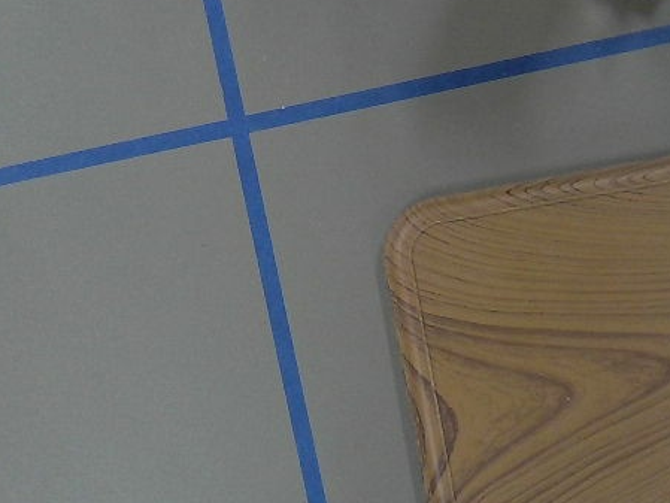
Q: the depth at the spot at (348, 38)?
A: 15.3 in
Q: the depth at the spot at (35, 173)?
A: 15.6 in
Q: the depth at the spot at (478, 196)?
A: 14.8 in
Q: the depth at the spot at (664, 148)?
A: 15.1 in
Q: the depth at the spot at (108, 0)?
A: 15.4 in
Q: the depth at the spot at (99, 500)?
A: 15.7 in
